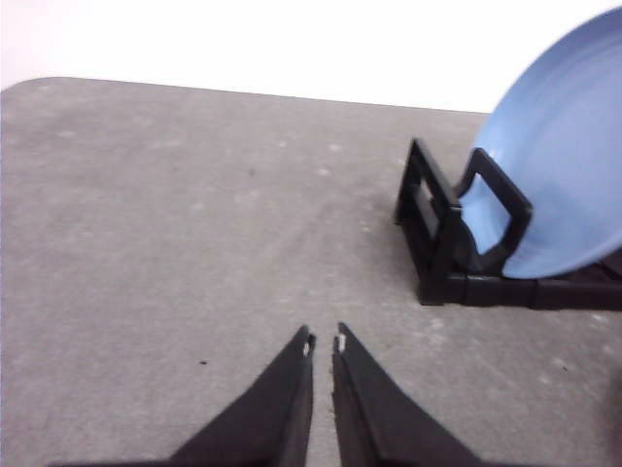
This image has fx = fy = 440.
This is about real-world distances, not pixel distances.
The estimated distance from the point at [569, 78] to the point at [345, 266] is 23.4 centimetres.
In this photo, of the point at [580, 168] and the point at [141, 111], the one closer to the camera is the point at [580, 168].
The direct distance between the point at [358, 220] and the point at [600, 207] works out to 18.8 centimetres.
Along the camera's viewing axis, the point at [358, 220] is 40.4 centimetres out.
